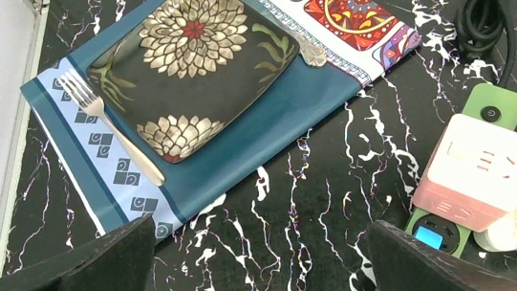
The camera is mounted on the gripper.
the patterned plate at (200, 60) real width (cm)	19.3
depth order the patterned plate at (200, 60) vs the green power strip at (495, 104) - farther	patterned plate
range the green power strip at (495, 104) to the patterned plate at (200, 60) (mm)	311
